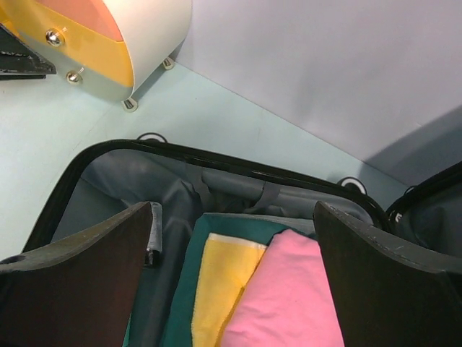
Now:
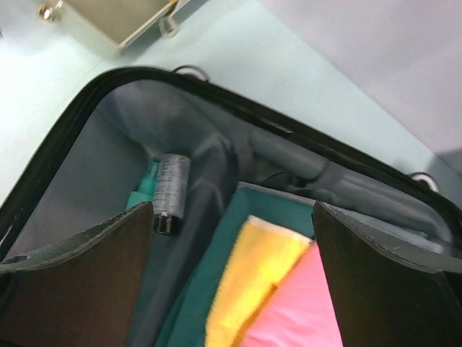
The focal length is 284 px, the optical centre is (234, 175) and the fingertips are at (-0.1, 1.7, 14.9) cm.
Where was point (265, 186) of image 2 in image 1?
[225, 212]
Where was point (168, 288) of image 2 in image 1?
[159, 311]
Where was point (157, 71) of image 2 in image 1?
[124, 142]
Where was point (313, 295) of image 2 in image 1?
[272, 287]
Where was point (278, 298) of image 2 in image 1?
[245, 296]
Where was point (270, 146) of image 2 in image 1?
[219, 180]
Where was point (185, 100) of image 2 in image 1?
[149, 159]
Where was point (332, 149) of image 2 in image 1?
[265, 172]
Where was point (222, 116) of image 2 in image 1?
[179, 165]
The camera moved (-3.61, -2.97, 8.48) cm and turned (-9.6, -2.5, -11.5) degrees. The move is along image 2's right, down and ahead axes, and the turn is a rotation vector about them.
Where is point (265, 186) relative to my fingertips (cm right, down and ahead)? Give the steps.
Same point in image 1: (225, 212)
Lens distortion: small
Corrected for the turn = (225, 212) rotated by (9.6, 2.5, 11.5) degrees = (235, 163)
Parallax in x = 235 − 265 = -30 px
Pixels from centre = 235 − 234 = 1 px
Depth = (focal length × move right − pixels from centre × move ahead) ÷ parallax = (284 × (-3.61) − 1 × 8.48) ÷ (-30) = (-1025.24 − 8.48) ÷ (-30) = -1033.72 ÷ (-30) = 34.5 cm
Right of the camera = (x − centre x) × depth ÷ focal length = (265 − 234) × 34.5 ÷ 284 = 3.8 cm
Down from the camera = (y − centre y) × depth ÷ focal length = (186 − 175) × 34.5 ÷ 284 = 1.3 cm
Offset = (right, down, depth) − fingertips = (3.8, 1.3, 34.5) − (-0.1, 1.7, 14.9) = (3.9, -0.4, 19.6) cm
If I closed now, would that point be between the fingertips? no
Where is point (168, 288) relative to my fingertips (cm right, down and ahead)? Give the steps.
Same point in image 1: (159, 311)
Lens distortion: small
Corrected for the turn = (159, 311) rotated by (9.6, 2.5, 11.5) degrees = (157, 241)
Parallax in y = 241 − 288 = -47 px
Pixels from centre = 241 − 175 = 66 px
Depth = (focal length × move down − pixels from centre × move ahead) ÷ parallax = (284 × (-2.97) − 66 × 8.48) ÷ (-47) = (-843.48 − 559.68) ÷ (-47) = -1403.16 ÷ (-47) = 29.9 cm
Right of the camera = (x − centre x) × depth ÷ focal length = (168 − 234) × 29.9 ÷ 284 = -6.9 cm
Down from the camera = (y − centre y) × depth ÷ focal length = (288 − 175) × 29.9 ÷ 284 = 11.9 cm
Offset = (right, down, depth) − fingertips = (-6.9, 11.9, 29.9) − (-0.1, 1.7, 14.9) = (-6.8, 10.2, 15.0) cm
If I closed now, would that point be between the fingertips? no
